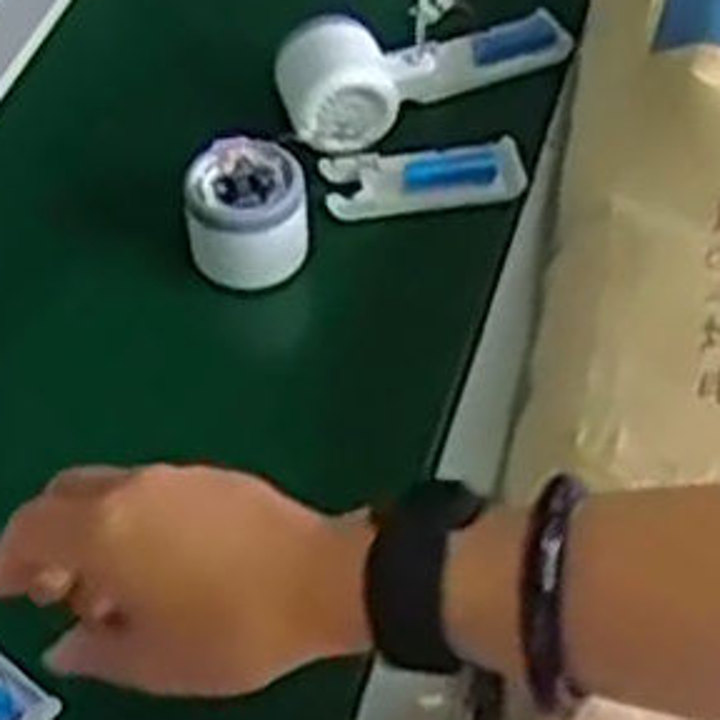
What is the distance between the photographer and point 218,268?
75.9cm

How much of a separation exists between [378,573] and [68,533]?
11.1 centimetres

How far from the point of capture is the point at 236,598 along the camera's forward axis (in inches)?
18.90

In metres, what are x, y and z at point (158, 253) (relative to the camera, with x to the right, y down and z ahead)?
(-0.100, -0.053, 0.772)

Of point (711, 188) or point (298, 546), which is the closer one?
point (298, 546)

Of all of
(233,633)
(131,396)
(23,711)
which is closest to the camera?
(233,633)

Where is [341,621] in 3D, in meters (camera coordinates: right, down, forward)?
(-0.006, 0.078, 0.471)

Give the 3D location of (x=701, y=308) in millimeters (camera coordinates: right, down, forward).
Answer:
(134, -20, 612)

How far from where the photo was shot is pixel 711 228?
2.104 feet

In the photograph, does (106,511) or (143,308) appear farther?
(143,308)

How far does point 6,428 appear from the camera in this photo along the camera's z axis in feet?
2.584

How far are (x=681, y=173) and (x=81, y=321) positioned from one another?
305 mm

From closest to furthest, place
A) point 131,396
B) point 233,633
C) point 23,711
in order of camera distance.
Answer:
1. point 233,633
2. point 23,711
3. point 131,396

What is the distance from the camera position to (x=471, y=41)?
0.875 metres

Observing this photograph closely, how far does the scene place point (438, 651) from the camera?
0.464m

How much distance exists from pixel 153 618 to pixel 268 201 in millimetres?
301

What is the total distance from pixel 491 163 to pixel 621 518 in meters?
0.403

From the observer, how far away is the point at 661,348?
60.3 cm

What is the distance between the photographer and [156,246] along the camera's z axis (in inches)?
30.46

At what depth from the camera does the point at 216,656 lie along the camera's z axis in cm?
48.6

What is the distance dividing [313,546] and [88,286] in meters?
0.332

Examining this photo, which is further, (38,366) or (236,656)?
(38,366)

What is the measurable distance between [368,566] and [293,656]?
4.0cm
